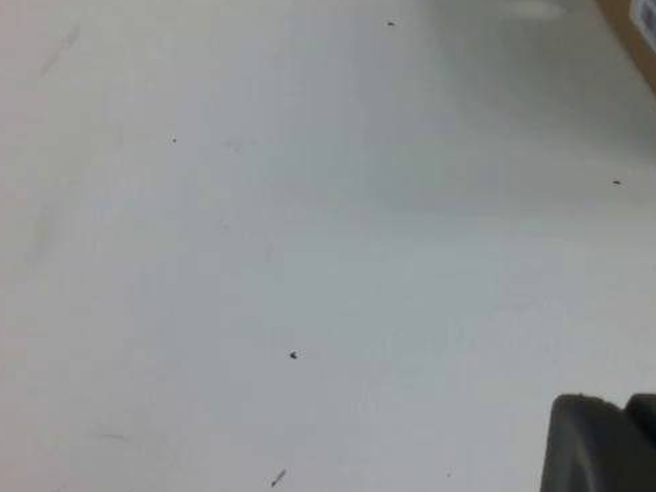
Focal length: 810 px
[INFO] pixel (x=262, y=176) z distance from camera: 14.6 in
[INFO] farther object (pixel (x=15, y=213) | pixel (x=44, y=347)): Pixel (x=15, y=213)
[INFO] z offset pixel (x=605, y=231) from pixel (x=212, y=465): 3.4 in
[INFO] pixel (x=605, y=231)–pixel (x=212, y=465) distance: 7.3 in
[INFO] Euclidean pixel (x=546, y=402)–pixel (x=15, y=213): 9.1 in
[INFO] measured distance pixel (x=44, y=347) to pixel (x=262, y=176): 5.1 in
